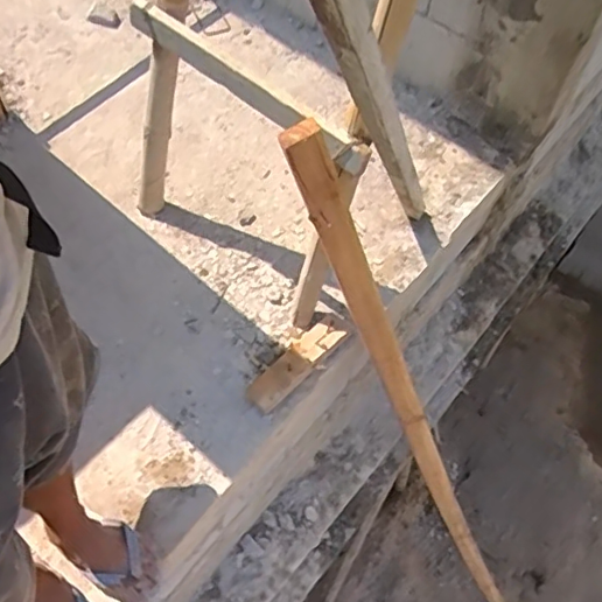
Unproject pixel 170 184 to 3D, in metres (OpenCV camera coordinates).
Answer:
(-0.301, -0.268, 1.506)

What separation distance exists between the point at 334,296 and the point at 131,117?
27.56 inches

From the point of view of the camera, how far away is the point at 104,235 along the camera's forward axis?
1423 millimetres

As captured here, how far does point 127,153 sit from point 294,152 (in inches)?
30.45

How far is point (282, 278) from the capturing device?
137.8 centimetres

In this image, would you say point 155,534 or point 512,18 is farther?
point 512,18

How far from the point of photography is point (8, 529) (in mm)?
599

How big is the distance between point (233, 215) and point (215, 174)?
11.6 centimetres

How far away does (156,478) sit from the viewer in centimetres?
117.6

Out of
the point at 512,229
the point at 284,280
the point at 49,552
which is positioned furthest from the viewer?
the point at 512,229

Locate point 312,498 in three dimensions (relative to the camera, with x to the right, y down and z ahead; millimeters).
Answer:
(27, 475, 1562)

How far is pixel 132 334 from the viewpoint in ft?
4.316

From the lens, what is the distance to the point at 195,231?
1448 millimetres

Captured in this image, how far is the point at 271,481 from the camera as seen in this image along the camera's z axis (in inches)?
55.86

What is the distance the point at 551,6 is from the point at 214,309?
0.903 metres

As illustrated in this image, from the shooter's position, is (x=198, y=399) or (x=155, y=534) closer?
(x=155, y=534)

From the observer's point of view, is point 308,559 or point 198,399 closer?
point 198,399

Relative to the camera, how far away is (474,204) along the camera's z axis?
4.892ft

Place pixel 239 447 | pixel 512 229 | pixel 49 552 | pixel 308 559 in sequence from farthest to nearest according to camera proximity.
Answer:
pixel 512 229 > pixel 308 559 > pixel 239 447 > pixel 49 552

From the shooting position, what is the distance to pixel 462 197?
150.4cm

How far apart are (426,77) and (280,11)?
48.9cm

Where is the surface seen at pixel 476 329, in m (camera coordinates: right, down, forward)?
(0.490, 0.080, 1.811)

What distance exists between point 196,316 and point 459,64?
2.886 feet
